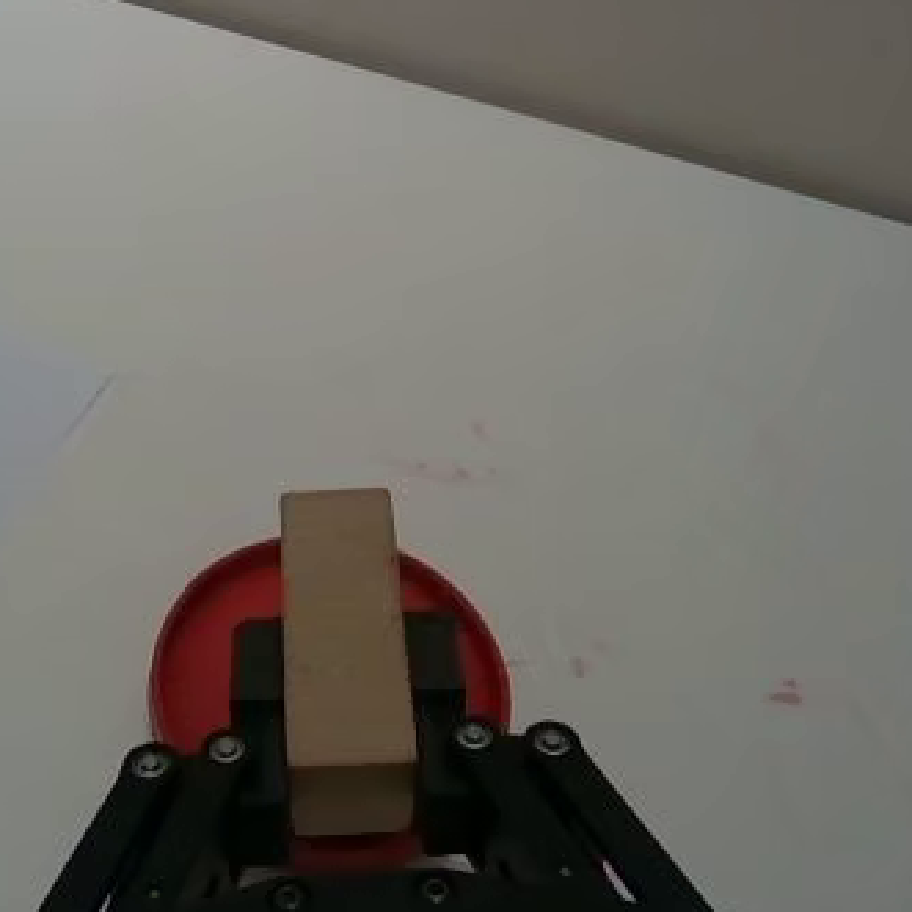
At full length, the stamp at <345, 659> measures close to 2.0 inches.
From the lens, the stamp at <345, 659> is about 6.3 inches away.
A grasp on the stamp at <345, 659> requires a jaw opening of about 0.7 inches.
